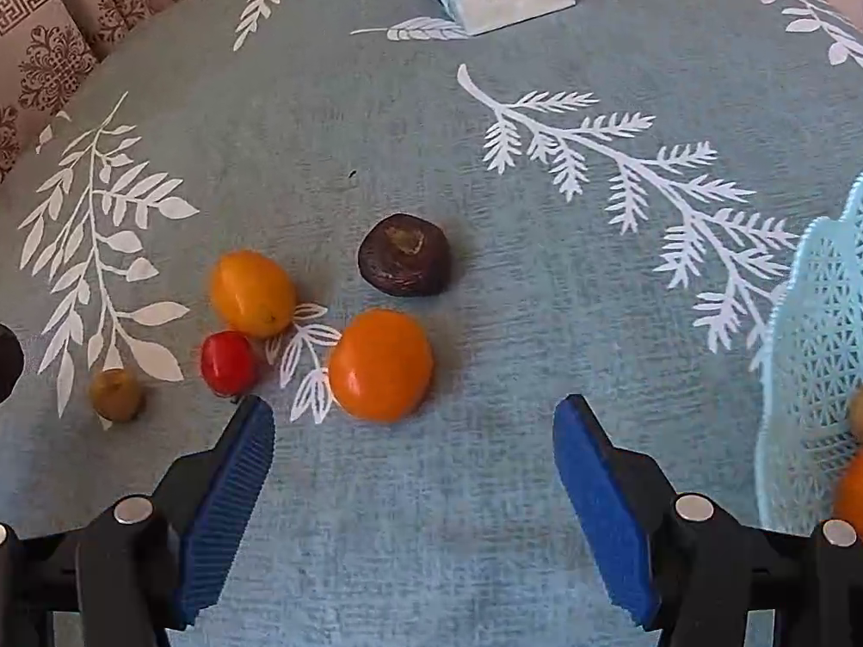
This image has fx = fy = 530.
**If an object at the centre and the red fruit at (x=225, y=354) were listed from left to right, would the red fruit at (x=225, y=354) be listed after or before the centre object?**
Before

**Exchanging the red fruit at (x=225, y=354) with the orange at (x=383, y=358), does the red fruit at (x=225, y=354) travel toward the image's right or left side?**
Right

